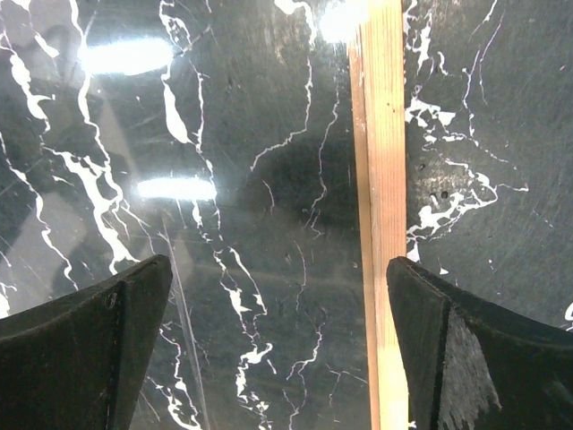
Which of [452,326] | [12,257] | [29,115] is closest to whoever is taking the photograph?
[452,326]

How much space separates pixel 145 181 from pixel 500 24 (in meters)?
0.17

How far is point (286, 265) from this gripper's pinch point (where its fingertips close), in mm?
52

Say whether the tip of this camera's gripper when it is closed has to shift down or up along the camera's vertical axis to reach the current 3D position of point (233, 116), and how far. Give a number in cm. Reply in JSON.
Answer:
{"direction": "up", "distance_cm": 6.3}

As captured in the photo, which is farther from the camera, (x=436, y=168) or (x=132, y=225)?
(x=132, y=225)

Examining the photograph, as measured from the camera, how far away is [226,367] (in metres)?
0.23

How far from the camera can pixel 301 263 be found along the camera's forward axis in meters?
0.20

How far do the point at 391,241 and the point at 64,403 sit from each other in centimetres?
13.9

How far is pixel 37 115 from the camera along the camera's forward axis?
18.9cm

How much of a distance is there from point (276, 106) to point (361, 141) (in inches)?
1.60

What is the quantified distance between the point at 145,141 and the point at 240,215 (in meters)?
0.06

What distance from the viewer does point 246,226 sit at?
0.20 meters

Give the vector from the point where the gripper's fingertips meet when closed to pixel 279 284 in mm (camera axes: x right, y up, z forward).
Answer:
(0, -18, 57)

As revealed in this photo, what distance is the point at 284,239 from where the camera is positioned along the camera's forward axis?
0.20 m

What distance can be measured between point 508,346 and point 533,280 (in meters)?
0.14

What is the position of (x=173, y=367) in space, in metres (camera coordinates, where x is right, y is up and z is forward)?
(-0.070, -0.095, 0.240)

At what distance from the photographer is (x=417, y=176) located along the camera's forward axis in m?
0.17

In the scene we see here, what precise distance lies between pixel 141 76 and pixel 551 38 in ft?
0.56

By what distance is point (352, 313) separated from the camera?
0.21 m

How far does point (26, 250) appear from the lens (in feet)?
0.73

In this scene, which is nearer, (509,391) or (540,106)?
(509,391)

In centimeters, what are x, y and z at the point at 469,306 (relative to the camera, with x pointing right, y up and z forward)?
(4.3, -2.2, 9.0)

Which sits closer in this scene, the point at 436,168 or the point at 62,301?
the point at 62,301

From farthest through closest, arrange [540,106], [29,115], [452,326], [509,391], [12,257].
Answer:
[12,257]
[29,115]
[540,106]
[452,326]
[509,391]

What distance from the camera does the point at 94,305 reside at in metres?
0.10

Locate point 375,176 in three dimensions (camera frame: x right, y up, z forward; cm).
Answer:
(3.8, 1.7, 16.6)

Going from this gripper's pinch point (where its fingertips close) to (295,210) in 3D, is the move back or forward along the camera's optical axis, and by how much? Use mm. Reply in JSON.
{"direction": "forward", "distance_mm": 39}
